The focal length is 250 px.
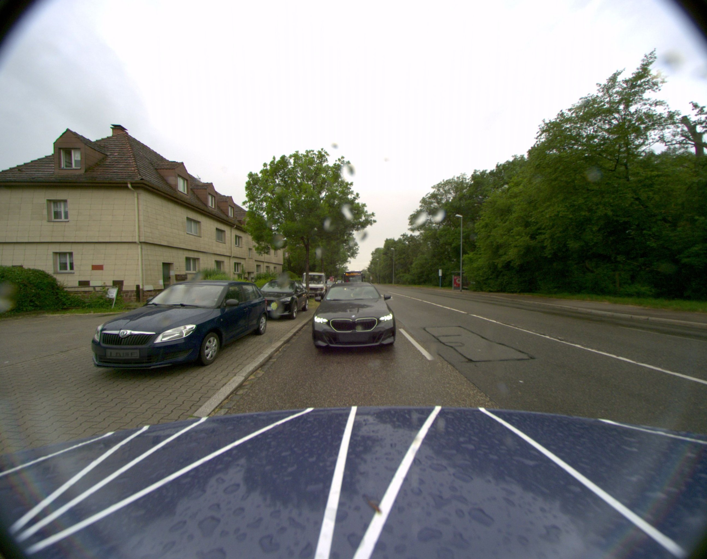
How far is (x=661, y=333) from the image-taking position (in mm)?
7443

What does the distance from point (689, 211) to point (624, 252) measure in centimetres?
443

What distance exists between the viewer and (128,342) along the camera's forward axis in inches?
139

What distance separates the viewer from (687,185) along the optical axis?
473 inches

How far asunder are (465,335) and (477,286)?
28.6 m

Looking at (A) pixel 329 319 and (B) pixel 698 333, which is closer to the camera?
(A) pixel 329 319

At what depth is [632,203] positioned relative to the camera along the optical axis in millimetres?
13501

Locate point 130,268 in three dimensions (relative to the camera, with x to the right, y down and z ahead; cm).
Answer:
(-1170, -72, 1294)

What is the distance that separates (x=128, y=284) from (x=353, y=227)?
490 inches

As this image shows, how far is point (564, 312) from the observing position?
1257 centimetres

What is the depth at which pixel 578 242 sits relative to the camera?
14754mm

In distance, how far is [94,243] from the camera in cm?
1267

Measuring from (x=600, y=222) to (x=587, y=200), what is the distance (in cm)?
142

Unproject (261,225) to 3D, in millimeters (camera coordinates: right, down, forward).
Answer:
(-5193, -3169, 13894)

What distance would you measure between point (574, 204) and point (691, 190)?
4.33 m

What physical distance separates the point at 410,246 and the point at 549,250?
51.5 m

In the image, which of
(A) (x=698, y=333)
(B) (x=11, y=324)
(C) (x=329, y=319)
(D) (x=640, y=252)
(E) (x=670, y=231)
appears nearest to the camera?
(C) (x=329, y=319)

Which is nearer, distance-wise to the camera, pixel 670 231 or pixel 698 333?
pixel 698 333

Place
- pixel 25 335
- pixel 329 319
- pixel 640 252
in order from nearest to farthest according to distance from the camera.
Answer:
pixel 329 319
pixel 25 335
pixel 640 252

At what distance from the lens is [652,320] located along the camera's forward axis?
9.57 metres

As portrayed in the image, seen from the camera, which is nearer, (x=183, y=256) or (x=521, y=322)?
(x=521, y=322)

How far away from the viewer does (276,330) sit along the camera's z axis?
792cm

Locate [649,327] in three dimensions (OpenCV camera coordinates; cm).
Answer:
(1014, 156, 857)
